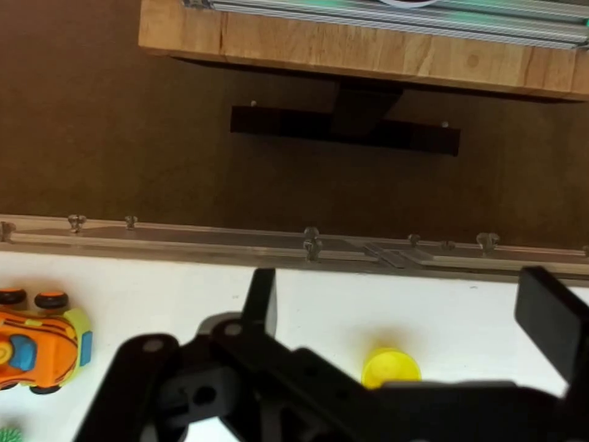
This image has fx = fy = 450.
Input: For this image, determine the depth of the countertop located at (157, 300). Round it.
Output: 48 centimetres
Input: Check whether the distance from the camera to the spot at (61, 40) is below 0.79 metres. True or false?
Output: false
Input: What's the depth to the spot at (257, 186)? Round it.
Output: 136 centimetres
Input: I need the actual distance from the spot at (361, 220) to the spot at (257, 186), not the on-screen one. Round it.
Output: 33 centimetres
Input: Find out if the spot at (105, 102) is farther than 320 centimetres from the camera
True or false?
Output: false
